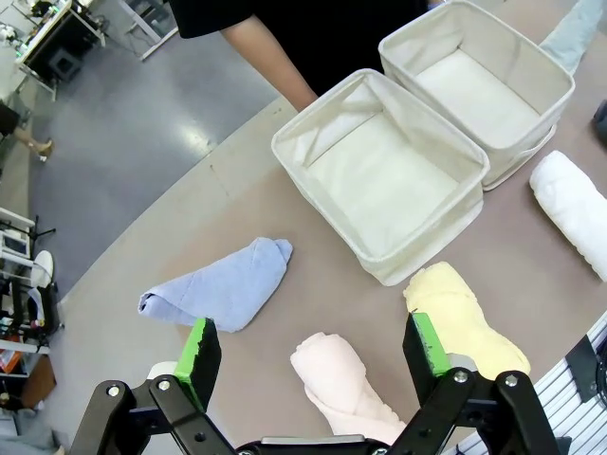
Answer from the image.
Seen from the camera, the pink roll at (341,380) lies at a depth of 46.2 centimeters.
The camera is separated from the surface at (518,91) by 52.1 centimeters.
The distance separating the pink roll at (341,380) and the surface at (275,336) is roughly 15.2 centimeters.
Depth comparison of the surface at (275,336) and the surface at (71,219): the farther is the surface at (71,219).
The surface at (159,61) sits 257.7 centimeters from the camera.
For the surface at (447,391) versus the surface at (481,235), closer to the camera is the surface at (447,391).
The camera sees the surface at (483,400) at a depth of 8.3 centimeters.
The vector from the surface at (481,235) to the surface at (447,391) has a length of 48.2 centimeters.
